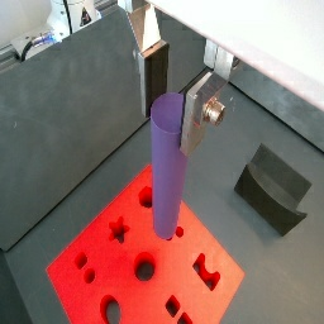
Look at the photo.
Along the camera's viewing axis, the spot at pixel x=297, y=251 is 386 mm out.
The depth at the peg at x=168, y=162 is 164 mm.
The distance from the camera to the spot at pixel x=308, y=157 is 489 mm.
The actual distance between the peg at x=168, y=162 and the spot at pixel x=250, y=266 is close to 302 mm.
The real-world distance between the spot at pixel x=297, y=251 and the spot at pixel x=141, y=211 is approximately 314 mm.
The estimated depth of the spot at pixel x=185, y=38 from the camera is 618 mm.
Of the spot at pixel x=141, y=211 and the spot at pixel x=161, y=299, the camera is farther from the spot at pixel x=141, y=211.
